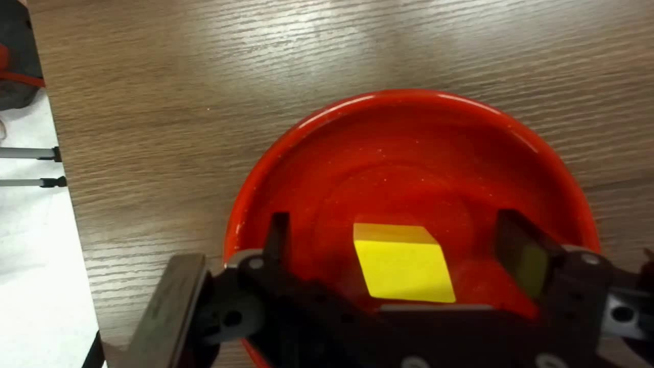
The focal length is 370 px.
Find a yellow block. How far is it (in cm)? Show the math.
Position in the image: (407, 269)
Opposite edges: (358, 261), (446, 265)
Apparent size = √((446 - 358)² + (265 - 261)²) = 88 px
Physical size ≈ 3.9 cm
Depth = focal length × physical size / apparent size = 370 × 3.9 / 88 = 16.4 cm
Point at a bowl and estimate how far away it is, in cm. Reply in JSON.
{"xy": [396, 135], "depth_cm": 19.1}
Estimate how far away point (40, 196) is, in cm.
101.0
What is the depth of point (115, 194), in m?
0.234
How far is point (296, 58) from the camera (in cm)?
21.1
